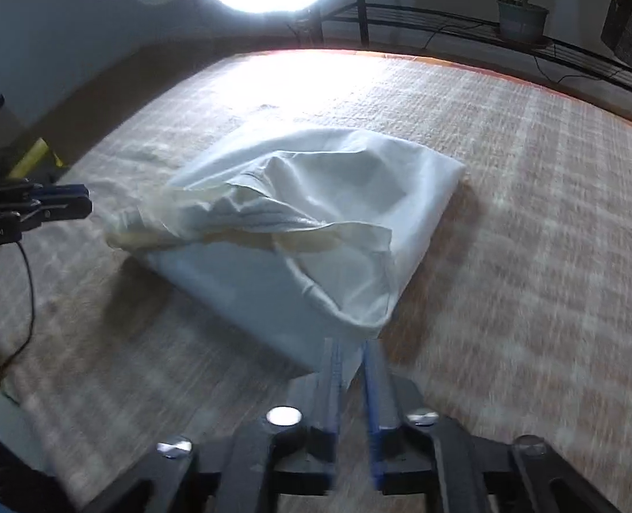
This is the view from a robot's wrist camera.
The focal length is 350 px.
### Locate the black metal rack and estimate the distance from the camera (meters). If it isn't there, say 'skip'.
(455,21), 0.911 meters

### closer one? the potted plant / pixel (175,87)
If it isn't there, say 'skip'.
pixel (175,87)

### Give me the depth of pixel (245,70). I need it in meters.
0.530

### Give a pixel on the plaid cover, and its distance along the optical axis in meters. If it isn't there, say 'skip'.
(542,230), 0.222 meters

